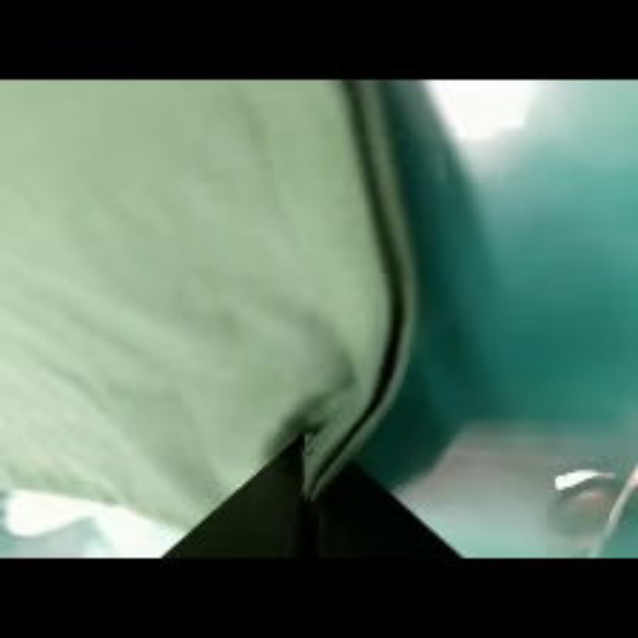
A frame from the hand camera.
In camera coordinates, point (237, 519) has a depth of 118 mm.
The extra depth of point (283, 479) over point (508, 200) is 26 mm.
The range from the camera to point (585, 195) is 104 mm.
